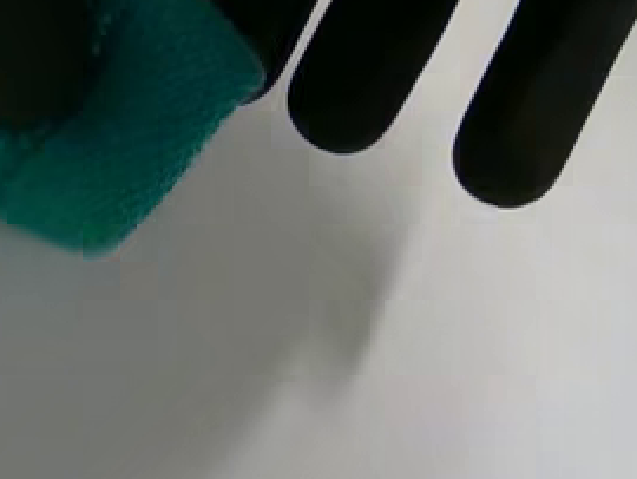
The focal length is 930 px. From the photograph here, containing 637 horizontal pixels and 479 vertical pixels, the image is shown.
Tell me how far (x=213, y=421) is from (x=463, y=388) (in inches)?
2.56

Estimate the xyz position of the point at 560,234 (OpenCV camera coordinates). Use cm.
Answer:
(6.1, -0.2, 24.5)

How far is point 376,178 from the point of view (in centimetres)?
20.3

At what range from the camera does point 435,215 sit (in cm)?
21.1

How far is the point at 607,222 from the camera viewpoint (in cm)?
27.4

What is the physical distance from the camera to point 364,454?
0.160m

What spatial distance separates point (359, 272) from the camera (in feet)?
0.602

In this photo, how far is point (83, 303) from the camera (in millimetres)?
135

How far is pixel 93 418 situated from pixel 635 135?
27.0 cm

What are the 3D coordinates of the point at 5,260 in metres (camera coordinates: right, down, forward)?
(-0.044, 0.003, 0.127)

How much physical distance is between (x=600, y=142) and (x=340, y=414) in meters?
0.188

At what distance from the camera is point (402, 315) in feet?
0.613

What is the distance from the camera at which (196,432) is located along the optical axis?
5.43 inches

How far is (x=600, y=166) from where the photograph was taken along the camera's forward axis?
0.989 feet

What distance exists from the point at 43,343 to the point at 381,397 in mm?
67

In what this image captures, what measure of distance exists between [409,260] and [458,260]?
1.7 centimetres

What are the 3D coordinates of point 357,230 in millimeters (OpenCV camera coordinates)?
(7, -2, 189)
